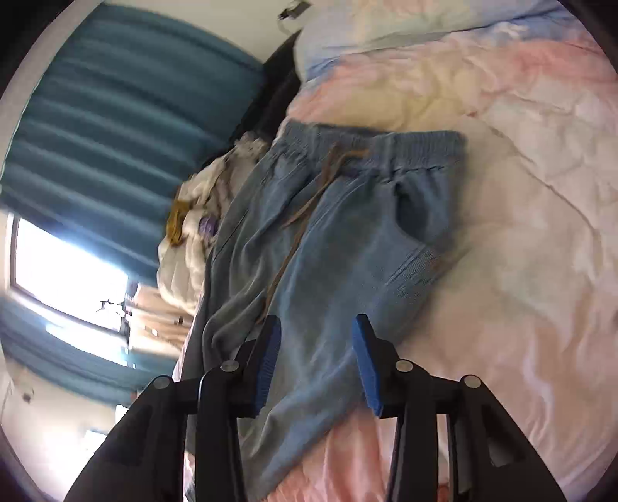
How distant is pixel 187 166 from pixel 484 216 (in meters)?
1.551

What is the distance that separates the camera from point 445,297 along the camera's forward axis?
0.191m

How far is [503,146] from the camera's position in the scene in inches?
6.47

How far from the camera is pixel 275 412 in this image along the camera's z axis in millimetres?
263

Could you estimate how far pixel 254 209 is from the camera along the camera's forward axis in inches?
17.85

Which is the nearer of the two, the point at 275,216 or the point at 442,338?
the point at 442,338

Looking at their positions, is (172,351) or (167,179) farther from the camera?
(172,351)

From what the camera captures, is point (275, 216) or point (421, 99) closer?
point (421, 99)

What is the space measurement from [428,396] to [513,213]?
0.190m

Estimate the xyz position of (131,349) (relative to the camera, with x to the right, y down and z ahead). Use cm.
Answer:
(-146.0, 72.0, 136.9)

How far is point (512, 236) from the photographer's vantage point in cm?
15.2

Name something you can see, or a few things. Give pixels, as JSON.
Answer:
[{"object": "pillow", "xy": [387, 26]}, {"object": "bright window", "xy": [65, 271]}]

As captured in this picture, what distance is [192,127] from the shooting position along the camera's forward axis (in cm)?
114.5

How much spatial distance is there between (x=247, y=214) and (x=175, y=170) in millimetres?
1155

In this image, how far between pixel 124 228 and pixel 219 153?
79.0 centimetres

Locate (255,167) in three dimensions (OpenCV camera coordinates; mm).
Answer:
(-122, -188, 451)

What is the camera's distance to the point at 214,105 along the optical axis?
120.8 centimetres

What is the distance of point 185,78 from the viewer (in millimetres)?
1021
